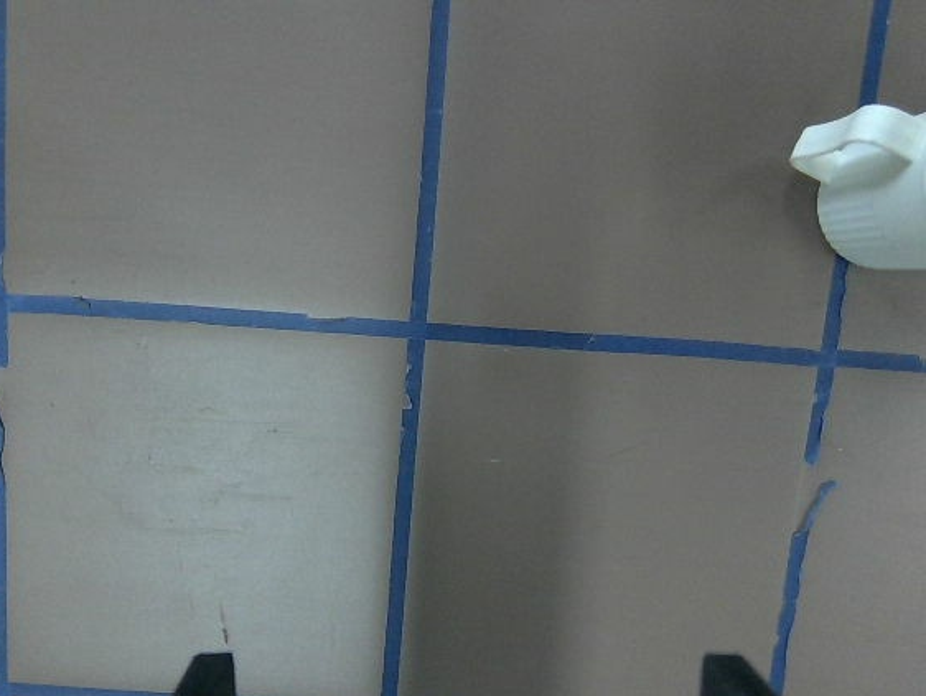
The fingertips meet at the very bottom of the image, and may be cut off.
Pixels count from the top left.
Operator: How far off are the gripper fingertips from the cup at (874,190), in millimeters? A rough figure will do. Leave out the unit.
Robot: 354
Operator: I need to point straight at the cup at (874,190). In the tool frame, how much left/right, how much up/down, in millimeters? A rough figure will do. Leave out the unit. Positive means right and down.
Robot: (225, -138)
